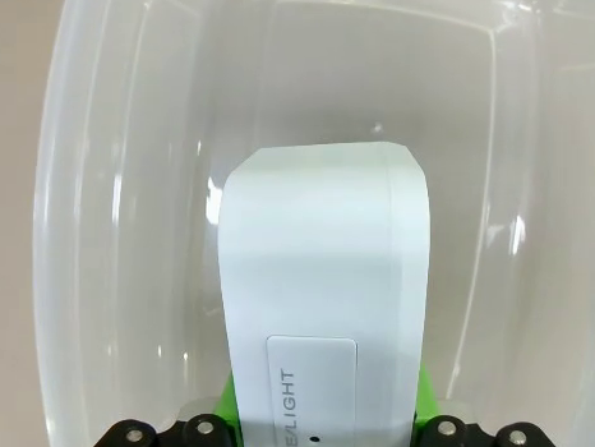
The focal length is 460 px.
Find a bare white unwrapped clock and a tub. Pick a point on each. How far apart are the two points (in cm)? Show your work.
Bare white unwrapped clock: at (322, 305), depth: about 9.4 cm
Tub: at (61, 242), depth: about 12.4 cm
Gap across the image: about 7.6 cm
Depth gap = 12.4 - 9.4 = 3.0 cm
Straight-line distance = sqrt(gap across the image^2 + depth gap^2) = sqrt(7.6^2 + 3.0^2) = 8.2 cm
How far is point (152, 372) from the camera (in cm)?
23.2
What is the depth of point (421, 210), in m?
0.089
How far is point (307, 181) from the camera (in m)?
0.092
